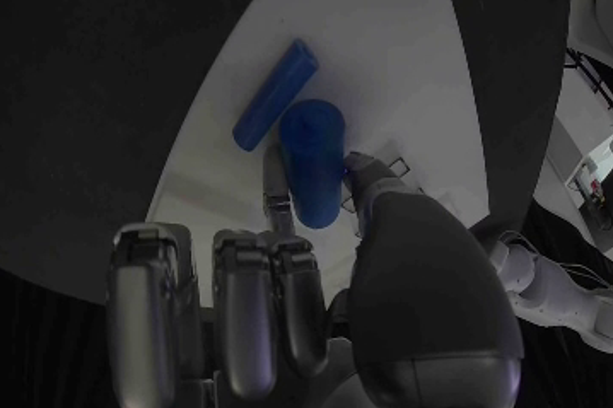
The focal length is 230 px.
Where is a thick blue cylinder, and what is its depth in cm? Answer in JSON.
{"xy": [297, 64], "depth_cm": 9.1}
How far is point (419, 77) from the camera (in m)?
0.123
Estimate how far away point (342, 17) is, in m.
0.090
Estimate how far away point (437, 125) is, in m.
0.156
